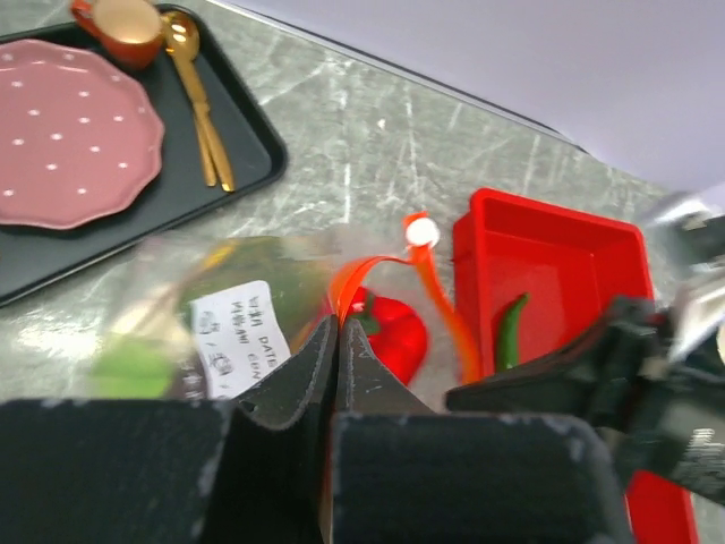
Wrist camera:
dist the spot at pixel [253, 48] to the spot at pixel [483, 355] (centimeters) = 46.5
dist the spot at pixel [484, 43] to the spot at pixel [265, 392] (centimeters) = 63.3
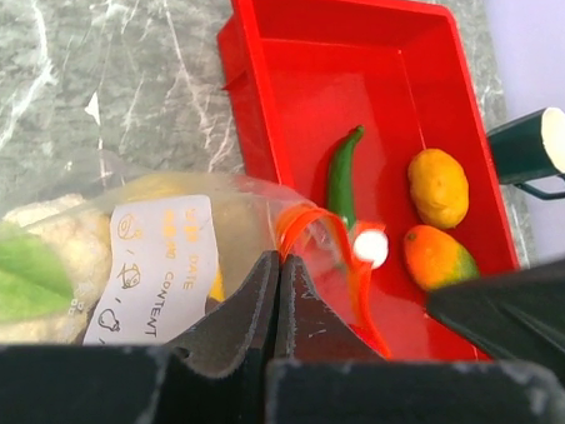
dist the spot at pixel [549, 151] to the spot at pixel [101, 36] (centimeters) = 48.5
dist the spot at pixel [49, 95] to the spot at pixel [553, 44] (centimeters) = 68.7
